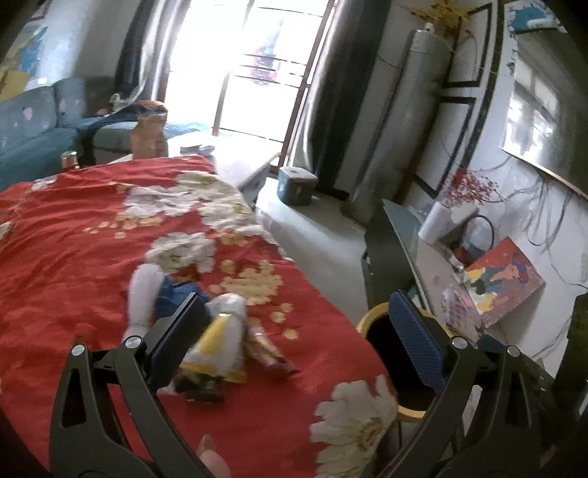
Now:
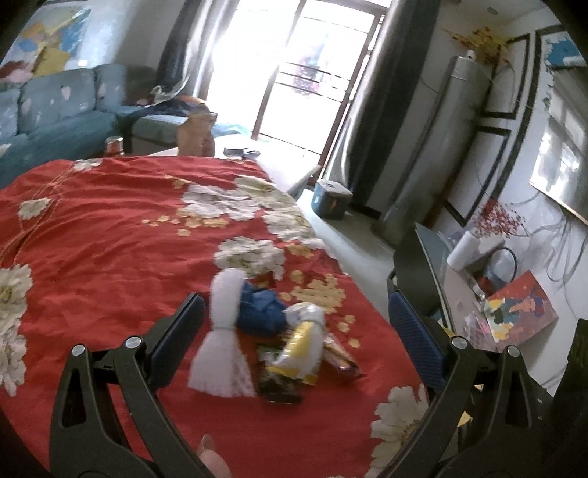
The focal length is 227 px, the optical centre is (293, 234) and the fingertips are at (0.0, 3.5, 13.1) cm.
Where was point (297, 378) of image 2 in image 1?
[218, 376]
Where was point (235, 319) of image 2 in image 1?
[150, 315]
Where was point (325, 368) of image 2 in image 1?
[252, 364]
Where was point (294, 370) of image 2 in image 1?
[211, 367]
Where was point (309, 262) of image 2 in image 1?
[243, 250]
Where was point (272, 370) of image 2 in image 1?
[185, 367]
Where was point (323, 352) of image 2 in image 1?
[245, 347]
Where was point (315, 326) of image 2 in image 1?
[231, 318]
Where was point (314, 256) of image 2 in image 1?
[248, 243]
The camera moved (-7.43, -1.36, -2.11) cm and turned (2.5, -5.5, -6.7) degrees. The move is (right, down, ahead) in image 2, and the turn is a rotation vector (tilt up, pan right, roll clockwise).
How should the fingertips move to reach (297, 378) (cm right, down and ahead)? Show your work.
Same point in image 1: (218, 376)
Lens distortion: too large to triangulate
Depth ≈ 19.6 cm
Right of the camera ≈ 0.4 cm
Down from the camera ≈ 14.7 cm
From the fingertips = (right, down, depth) - fingertips = (0.4, 14.7, 19.6) - (0.0, 3.5, 13.1) = (0.4, 11.2, 6.5) cm
If I closed now, would that point be between the fingertips? no
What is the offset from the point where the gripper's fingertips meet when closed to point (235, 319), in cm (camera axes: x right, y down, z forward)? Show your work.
Same point in image 1: (150, 315)
Lens distortion: too large to triangulate
Depth ≈ 21.2 cm
Right of the camera ≈ -6.0 cm
Down from the camera ≈ 8.6 cm
From the fingertips = (right, down, depth) - fingertips = (-6.0, 8.6, 21.2) - (0.0, 3.5, 13.1) = (-6.0, 5.1, 8.1) cm
If I closed now, would that point be between the fingertips? no
